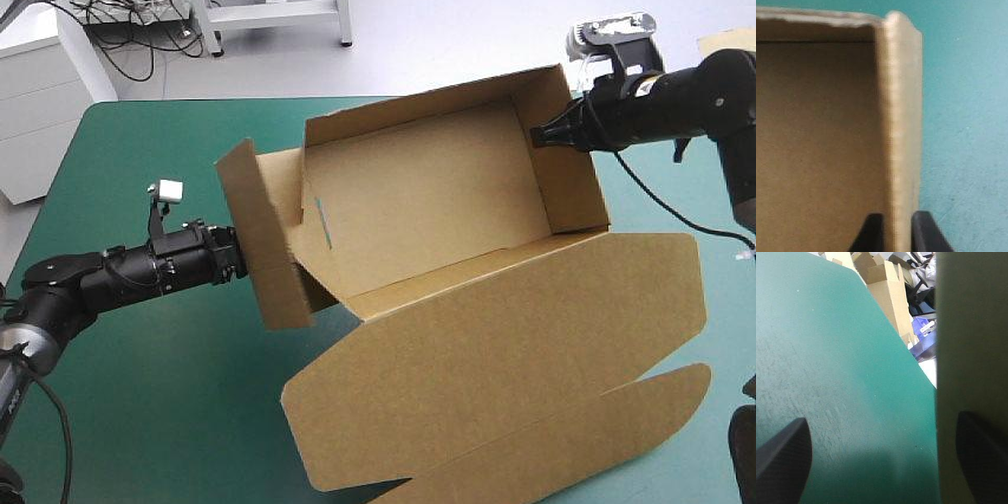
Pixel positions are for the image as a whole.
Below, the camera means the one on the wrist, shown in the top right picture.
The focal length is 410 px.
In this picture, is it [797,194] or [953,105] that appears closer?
[797,194]

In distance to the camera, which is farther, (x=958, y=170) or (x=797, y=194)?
(x=958, y=170)

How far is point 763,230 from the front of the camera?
17.5 cm

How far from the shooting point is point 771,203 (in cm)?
17.4

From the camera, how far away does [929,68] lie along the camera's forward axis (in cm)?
47.2

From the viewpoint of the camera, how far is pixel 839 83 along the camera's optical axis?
6.58 inches

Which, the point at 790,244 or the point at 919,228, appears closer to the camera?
the point at 919,228

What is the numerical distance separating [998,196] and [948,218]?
2.17 inches

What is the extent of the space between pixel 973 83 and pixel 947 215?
0.500ft

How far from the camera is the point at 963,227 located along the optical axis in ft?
1.299

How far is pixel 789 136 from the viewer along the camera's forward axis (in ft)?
0.562

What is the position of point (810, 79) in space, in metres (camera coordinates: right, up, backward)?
(-0.029, 0.019, -0.168)

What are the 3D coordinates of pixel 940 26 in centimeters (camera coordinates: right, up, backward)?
(7.1, 12.1, -49.4)

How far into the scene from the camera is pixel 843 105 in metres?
0.168

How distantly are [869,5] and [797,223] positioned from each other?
0.399 metres

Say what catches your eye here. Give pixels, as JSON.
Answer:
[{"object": "end wall", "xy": [901, 121]}]

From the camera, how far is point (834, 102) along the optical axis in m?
0.168

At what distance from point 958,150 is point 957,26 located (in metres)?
0.159
